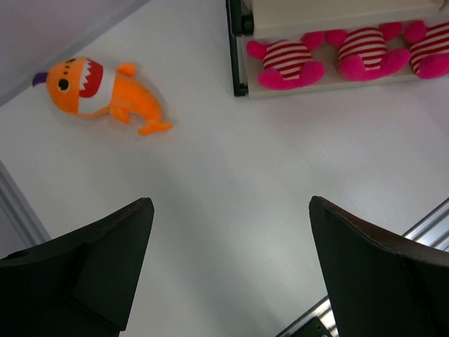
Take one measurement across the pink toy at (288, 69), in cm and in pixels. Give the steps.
Real size ~ 8.4 cm
Endpoints: (285, 39), (291, 88)
Size in pixels = sqrt((291 - 285)**2 + (88 - 39)**2) = 49 px
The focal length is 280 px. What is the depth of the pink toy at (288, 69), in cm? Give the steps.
Depth = focal length * real size / size in pixels = 280 * 8.4 / 49 = 48.0 cm
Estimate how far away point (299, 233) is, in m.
0.522
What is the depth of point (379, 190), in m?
0.526
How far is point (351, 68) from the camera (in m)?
0.468
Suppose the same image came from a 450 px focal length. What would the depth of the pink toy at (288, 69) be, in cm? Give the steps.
Depth = focal length * real size / size in pixels = 450 * 8.4 / 49 = 77.1 cm
